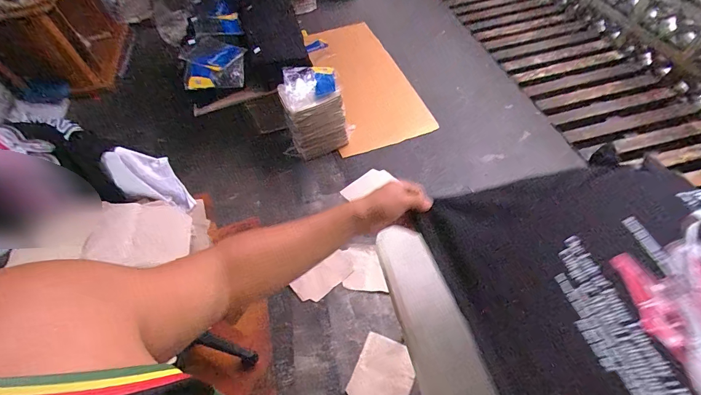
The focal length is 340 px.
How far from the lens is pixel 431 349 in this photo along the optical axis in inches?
25.84

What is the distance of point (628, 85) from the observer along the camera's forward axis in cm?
209.7

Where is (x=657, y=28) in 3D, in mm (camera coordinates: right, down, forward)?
(1867, -1025, 2084)

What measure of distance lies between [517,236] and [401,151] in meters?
1.48

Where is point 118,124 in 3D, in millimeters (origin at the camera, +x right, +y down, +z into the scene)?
(-1503, -473, 2237)

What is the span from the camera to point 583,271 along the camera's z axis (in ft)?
1.58

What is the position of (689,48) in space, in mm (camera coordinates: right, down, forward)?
(1920, -840, 1940)

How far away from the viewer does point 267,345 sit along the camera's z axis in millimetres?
1340

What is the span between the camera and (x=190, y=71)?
190.3 centimetres

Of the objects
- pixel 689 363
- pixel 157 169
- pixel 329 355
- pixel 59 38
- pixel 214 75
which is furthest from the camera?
pixel 59 38

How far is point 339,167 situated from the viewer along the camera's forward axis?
196.5 cm

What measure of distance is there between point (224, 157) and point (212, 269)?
1.86 meters

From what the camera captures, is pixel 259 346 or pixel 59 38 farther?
pixel 59 38

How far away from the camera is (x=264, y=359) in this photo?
130.9 centimetres

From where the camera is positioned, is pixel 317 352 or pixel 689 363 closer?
pixel 689 363

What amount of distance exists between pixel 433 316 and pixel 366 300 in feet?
2.44

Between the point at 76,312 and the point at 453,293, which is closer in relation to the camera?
the point at 76,312

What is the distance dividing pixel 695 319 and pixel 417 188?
39.2 centimetres

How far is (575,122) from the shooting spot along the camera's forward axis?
1963 mm

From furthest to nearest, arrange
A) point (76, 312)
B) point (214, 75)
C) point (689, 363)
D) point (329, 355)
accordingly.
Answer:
point (214, 75) → point (329, 355) → point (689, 363) → point (76, 312)

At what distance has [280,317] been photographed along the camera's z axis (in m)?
1.40

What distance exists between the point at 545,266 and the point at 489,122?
1.74 metres

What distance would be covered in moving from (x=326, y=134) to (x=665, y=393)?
5.190 feet
